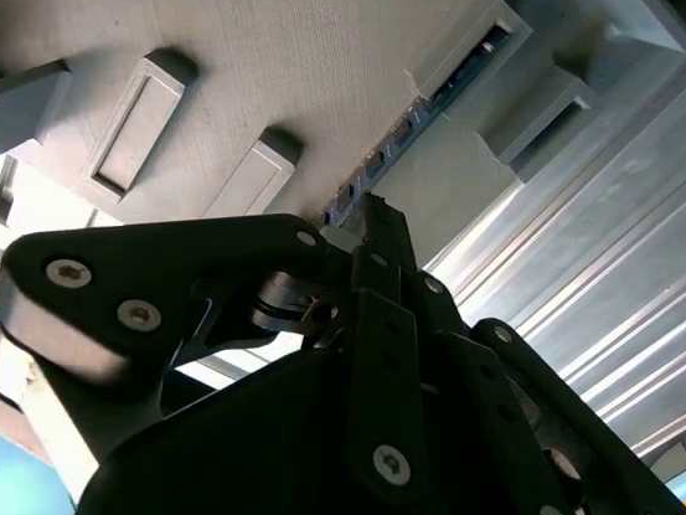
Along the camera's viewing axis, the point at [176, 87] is 0.170 m out.
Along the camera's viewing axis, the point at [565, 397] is 0.109 m out.
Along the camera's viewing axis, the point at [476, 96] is 0.180 m out.
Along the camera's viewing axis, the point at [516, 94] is 0.178 m out.
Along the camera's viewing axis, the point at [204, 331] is 0.103 m out.
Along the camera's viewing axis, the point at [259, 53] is 0.174 m out.
